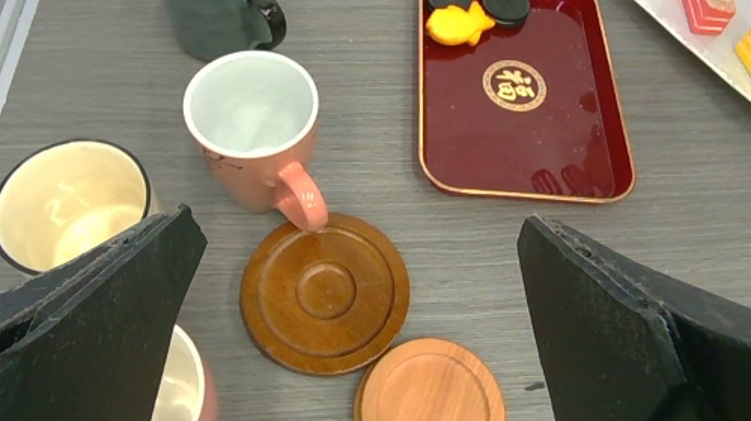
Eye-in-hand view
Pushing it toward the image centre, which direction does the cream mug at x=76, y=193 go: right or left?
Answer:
right
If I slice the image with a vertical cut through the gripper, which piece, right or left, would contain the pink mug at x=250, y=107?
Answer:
left
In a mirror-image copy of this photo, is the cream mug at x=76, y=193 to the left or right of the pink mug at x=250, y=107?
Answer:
right
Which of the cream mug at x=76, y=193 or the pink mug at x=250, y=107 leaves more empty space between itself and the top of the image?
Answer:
the cream mug
